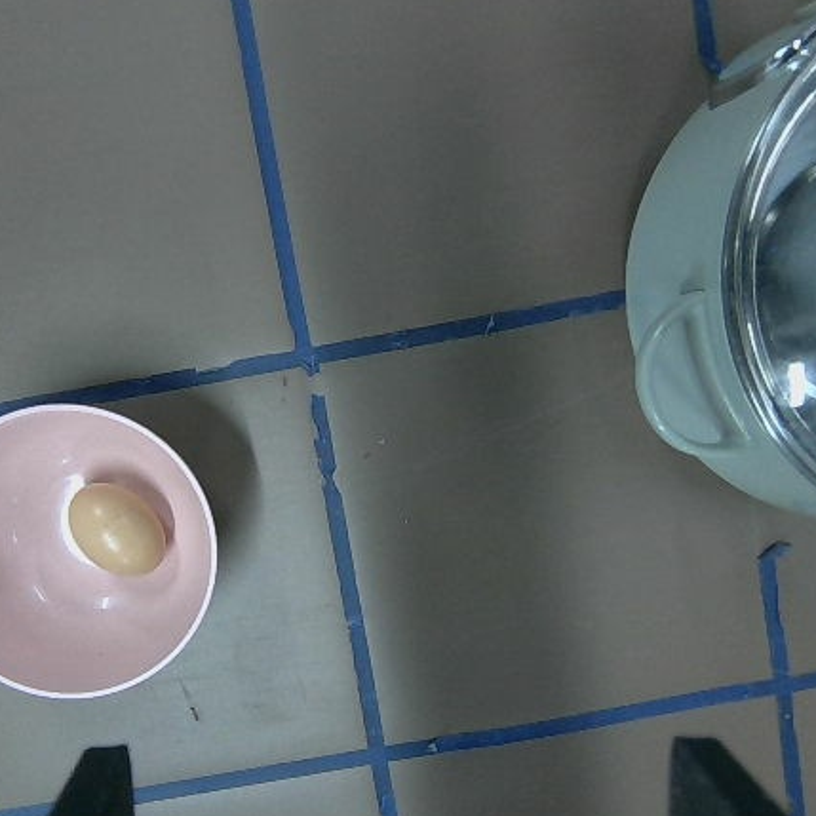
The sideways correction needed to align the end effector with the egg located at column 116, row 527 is 12 cm left.
